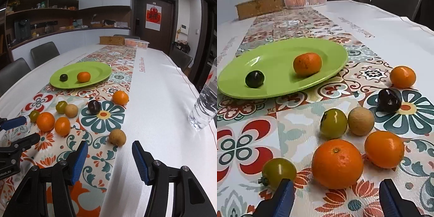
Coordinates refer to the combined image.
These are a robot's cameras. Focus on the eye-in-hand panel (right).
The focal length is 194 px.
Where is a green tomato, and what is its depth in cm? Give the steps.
Position in the image: (334, 123)
Opposite edges: (320, 124), (347, 124)
Span in the image = 347 − 320 = 27 px
Actual span ≈ 2.5 cm
Depth = focal length × actual span / span in the image = 194 × 2.5 / 27 = 18.0 cm
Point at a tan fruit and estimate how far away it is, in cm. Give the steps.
Position in the image: (360, 121)
Opposite edges: (361, 106), (361, 136)
Span in the image = 136 − 106 = 30 px
Actual span ≈ 2.9 cm
Depth = focal length × actual span / span in the image = 194 × 2.9 / 30 = 18.8 cm
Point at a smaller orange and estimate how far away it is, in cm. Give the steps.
Position in the image: (384, 149)
Opposite edges: (364, 146), (404, 153)
Span in the image = √((404 − 364)² + (153 − 146)²) = 41 px
Actual span ≈ 3.4 cm
Depth = focal length × actual span / span in the image = 194 × 3.4 / 41 = 16.1 cm
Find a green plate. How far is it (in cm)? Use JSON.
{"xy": [275, 58], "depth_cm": 33.1}
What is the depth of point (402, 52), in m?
0.350
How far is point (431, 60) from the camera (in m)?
0.328
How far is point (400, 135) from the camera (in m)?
0.191
